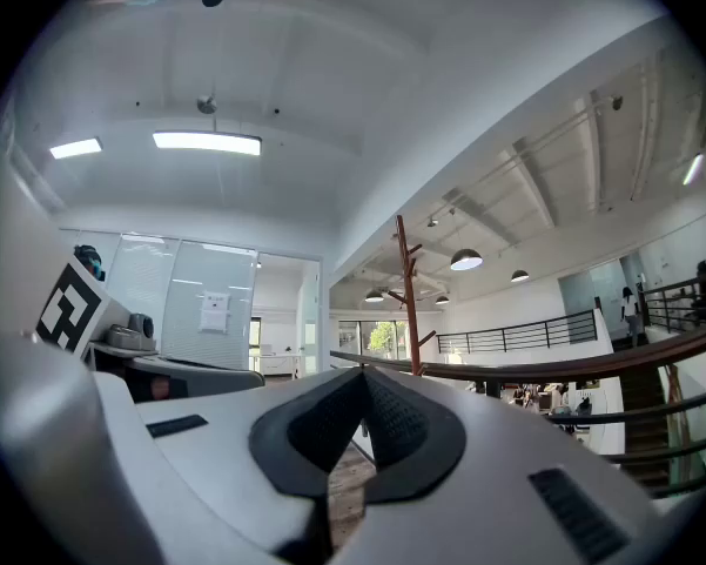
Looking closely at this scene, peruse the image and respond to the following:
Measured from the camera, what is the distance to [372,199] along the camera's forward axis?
183.2 cm

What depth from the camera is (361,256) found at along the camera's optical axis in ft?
7.383

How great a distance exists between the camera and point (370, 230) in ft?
5.910

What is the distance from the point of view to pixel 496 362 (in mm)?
4416

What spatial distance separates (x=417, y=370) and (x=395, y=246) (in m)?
4.192

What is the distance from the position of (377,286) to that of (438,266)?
229.9 cm

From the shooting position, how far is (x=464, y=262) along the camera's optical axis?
243.6 cm

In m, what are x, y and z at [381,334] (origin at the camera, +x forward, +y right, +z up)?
(6.434, 1.042, -1.938)

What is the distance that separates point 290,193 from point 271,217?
621mm

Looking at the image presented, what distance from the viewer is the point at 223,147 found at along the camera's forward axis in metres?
1.297

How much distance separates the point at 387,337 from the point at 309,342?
4.349m

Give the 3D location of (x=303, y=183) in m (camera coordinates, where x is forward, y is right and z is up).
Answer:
(2.725, -0.847, 1.659)

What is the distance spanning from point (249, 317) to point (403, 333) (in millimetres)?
5941

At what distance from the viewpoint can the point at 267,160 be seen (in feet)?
7.313

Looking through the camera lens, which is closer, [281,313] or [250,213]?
[250,213]

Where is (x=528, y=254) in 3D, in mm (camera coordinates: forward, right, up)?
(3759, 5026, 801)

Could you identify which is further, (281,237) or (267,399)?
(281,237)

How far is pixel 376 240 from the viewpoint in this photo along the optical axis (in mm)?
1878

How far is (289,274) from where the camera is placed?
16.359 feet

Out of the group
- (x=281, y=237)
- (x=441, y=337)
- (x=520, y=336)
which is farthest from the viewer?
(x=441, y=337)

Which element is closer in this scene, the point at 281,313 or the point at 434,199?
the point at 434,199

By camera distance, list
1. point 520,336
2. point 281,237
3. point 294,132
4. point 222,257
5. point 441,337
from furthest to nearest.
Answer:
point 441,337 → point 520,336 → point 281,237 → point 222,257 → point 294,132

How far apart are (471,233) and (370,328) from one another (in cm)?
451.5
